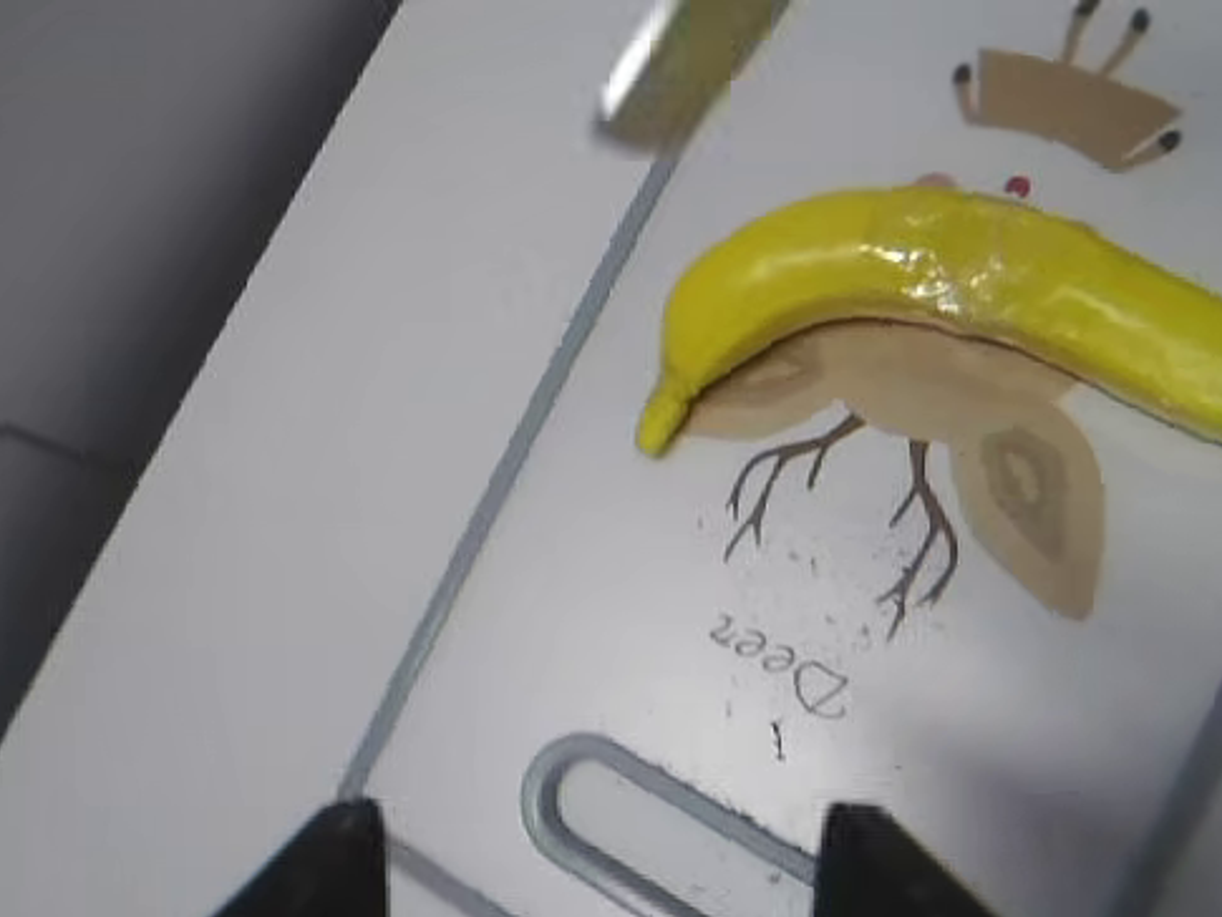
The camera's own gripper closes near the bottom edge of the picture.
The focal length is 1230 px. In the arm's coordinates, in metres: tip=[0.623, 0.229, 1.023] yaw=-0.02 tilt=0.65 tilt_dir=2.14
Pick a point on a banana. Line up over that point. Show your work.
Banana: at (981, 265)
Where the gripper would land: (922, 830)
Offset right in the picture ≈ 0.023 m
Offset up in the picture ≈ 0.143 m
Picture right, in the arm's axes = (cos(yaw), sin(yaw)) = (cos(-0.02), sin(-0.02)) = (1.000, -0.020)
Picture up, in the arm's axes = (-sin(yaw), cos(yaw)) = (0.020, 1.000)
Move = offset right × picture right + offset up × picture up = 0.023 × (1.000, -0.020) + 0.143 × (0.020, 1.000) = (0.026, 0.143) m
Goal = tip + move = (0.623, 0.229) + (0.026, 0.143) = (0.649, 0.372) m
Distance to move = √(0.026² + 0.143²) = 0.145 m
Lined up before the move (within 0.02 m)? 0.145 ≥ 0.02, so no
